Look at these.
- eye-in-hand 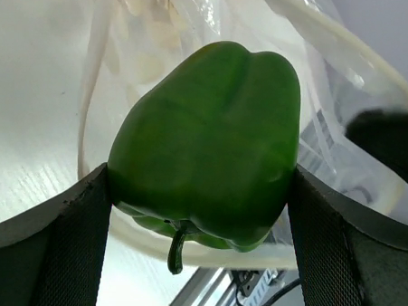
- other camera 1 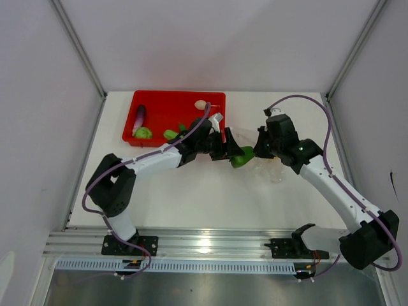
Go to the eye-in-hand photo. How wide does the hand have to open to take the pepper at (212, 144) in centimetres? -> 8
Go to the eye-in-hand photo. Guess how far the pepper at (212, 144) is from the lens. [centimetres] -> 12
